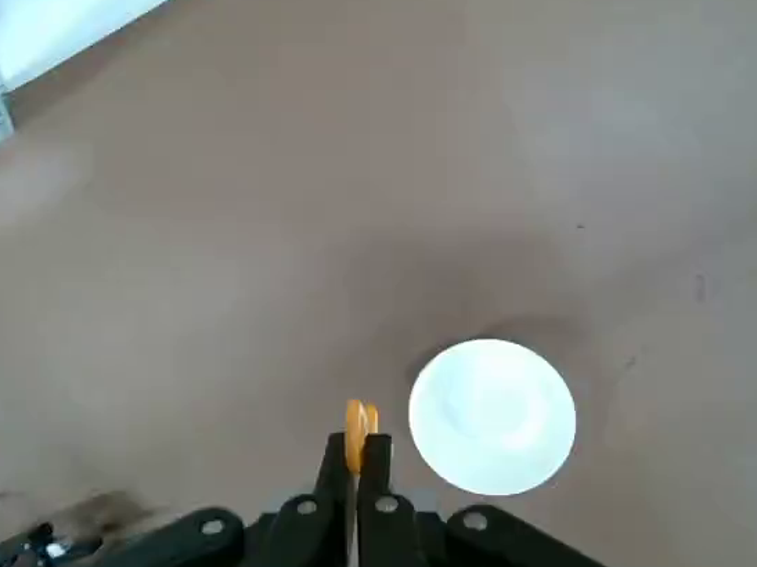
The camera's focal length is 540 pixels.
<question>Estimate the white bowl's real width, not how big it looks in the image. Use cm. Tell me briefly.</question>
<answer>That'd be about 11.9 cm.</answer>
<question>So how far away from us is the white bowl in this picture (cm)? Tell me briefly.</question>
<answer>Close to 42.6 cm.</answer>
